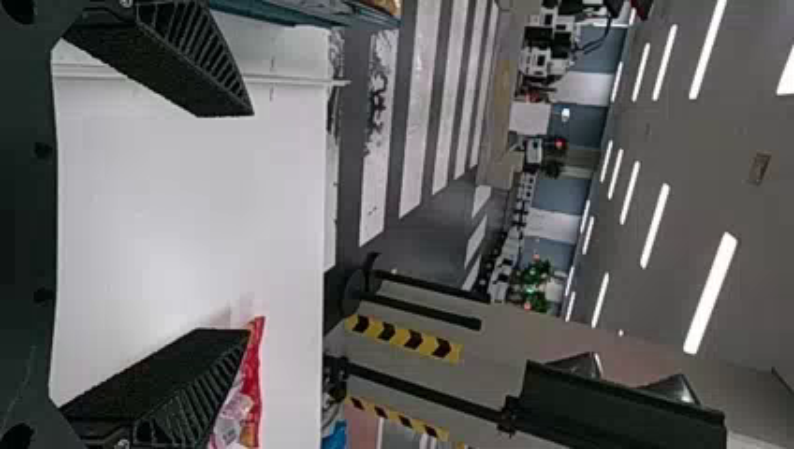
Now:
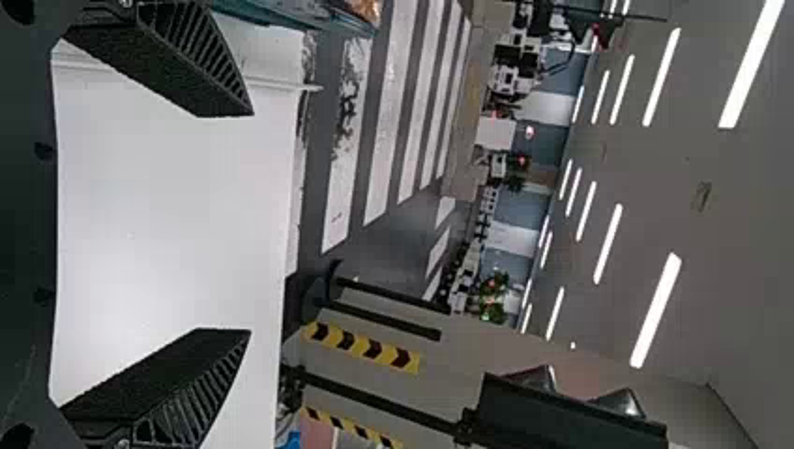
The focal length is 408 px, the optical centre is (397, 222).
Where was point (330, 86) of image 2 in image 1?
[359, 81]
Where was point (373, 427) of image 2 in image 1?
[417, 416]
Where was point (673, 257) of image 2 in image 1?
[727, 237]
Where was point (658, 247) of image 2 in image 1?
[711, 227]
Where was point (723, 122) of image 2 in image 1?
[782, 88]
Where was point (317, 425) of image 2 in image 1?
[362, 415]
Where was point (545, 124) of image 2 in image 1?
[583, 105]
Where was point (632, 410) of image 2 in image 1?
[685, 397]
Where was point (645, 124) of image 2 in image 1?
[691, 97]
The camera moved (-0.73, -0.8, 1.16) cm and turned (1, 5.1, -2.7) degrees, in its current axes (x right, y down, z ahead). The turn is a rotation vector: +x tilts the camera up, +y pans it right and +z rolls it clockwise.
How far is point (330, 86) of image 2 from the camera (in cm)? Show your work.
Same point in image 1: (359, 81)
Lens distortion: small
Without the rotation = (359, 81) rotated by (-1, -5.1, 2.7) degrees = (329, 85)
Shift in x = 329 - 330 = -1 px, too small to triangulate
Estimated depth ~ 229.7 cm
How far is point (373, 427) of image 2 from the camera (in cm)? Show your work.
Same point in image 1: (417, 416)
Lens distortion: small
Without the rotation = (417, 416) rotated by (-1, -5.1, 2.7) degrees = (371, 425)
Shift in x = 371 - 373 = -2 px, too small to triangulate
Estimated depth ~ 269.8 cm
